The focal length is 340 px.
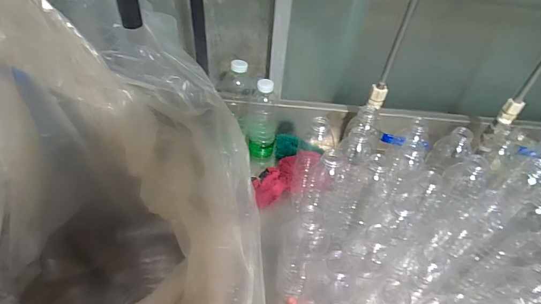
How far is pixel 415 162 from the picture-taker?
0.52 meters

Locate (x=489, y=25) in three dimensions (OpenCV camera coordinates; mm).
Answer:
(520, -300, 814)

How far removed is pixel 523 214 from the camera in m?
0.48

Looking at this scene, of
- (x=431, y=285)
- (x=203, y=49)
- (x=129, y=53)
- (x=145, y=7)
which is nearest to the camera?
(x=129, y=53)

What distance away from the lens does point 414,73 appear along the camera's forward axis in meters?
0.94

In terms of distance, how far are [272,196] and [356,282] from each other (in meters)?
0.22

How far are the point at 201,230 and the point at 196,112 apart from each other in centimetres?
17.9

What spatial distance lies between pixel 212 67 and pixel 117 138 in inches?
17.06

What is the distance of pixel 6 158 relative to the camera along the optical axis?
0.38 meters

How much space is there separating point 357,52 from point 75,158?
603 mm

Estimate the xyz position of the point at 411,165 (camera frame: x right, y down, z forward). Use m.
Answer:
(0.212, 0.020, 0.518)

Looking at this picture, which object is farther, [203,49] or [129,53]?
[203,49]

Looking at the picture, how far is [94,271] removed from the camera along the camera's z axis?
72.7cm

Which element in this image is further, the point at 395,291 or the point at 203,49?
the point at 203,49

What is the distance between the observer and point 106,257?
2.420ft

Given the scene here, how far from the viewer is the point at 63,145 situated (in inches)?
17.70

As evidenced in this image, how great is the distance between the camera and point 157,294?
1.607ft

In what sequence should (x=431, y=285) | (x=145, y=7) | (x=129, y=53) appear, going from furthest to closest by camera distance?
(x=145, y=7), (x=431, y=285), (x=129, y=53)

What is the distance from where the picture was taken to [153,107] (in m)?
0.48

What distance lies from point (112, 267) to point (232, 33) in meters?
0.58

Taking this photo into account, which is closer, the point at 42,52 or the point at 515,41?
the point at 42,52

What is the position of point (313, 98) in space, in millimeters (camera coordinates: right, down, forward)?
(104, -131, 837)

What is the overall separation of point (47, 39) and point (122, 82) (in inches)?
3.78
